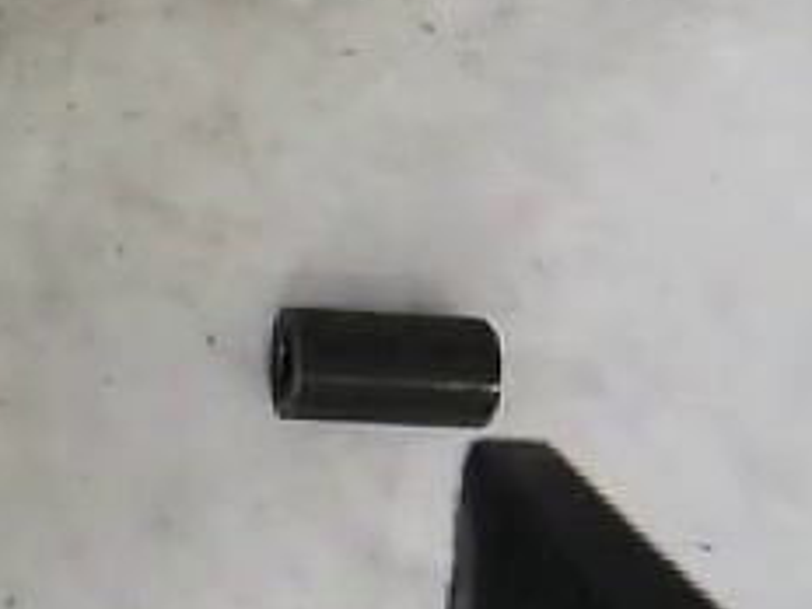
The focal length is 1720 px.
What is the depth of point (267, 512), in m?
0.275
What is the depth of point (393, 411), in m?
0.267
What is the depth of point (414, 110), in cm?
29.0
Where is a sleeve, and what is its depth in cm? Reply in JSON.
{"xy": [383, 358], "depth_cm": 26.6}
